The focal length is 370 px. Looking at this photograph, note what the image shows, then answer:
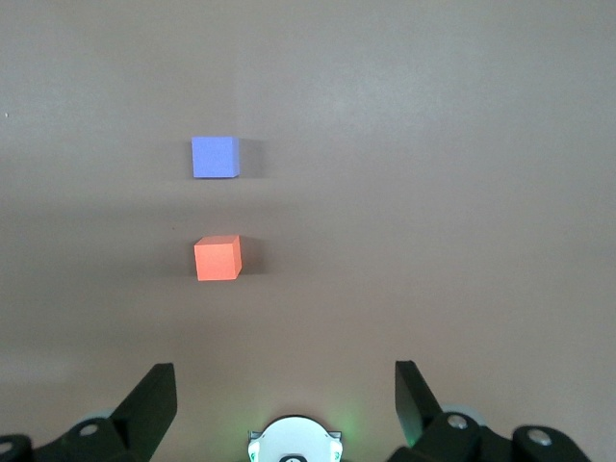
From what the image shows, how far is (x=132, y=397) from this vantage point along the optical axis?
123 mm

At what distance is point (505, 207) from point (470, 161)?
4.15 inches

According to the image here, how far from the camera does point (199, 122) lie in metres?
0.607

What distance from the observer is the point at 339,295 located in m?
0.680

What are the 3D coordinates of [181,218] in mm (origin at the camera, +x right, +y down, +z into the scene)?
(-224, -25, 646)

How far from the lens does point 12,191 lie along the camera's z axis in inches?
24.96

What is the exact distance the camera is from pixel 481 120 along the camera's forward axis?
23.87 inches

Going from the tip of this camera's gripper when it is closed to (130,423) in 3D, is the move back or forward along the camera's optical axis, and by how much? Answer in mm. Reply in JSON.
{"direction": "back", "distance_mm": 50}

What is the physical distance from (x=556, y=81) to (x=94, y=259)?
83.8 centimetres

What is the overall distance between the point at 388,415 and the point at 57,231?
0.713 m

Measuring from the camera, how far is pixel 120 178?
62.9 centimetres

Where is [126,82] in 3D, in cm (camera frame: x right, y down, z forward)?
(-29.5, -24.1, 59.2)

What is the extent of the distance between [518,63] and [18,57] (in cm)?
78.9

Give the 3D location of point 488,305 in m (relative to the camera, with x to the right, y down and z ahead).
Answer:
(0.329, 0.135, 0.686)

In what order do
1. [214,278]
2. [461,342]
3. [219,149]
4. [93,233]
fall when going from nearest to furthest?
1. [219,149]
2. [214,278]
3. [93,233]
4. [461,342]

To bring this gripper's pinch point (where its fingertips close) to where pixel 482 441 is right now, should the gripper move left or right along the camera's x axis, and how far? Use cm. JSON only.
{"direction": "right", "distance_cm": 5.7}

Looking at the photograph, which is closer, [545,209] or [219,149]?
[219,149]

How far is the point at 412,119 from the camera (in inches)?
23.86

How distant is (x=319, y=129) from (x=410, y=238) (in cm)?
24.5

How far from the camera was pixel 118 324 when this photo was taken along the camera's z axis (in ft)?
2.282

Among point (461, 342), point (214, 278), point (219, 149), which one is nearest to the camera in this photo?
point (219, 149)

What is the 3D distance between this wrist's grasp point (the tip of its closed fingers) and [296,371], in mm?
594

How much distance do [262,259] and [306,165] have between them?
18.3 cm

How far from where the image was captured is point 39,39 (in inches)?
22.71

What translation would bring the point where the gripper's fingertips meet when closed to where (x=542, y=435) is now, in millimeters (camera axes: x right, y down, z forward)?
(70, -8, -69)

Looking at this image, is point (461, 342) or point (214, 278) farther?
point (461, 342)

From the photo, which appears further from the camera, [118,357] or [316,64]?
[118,357]
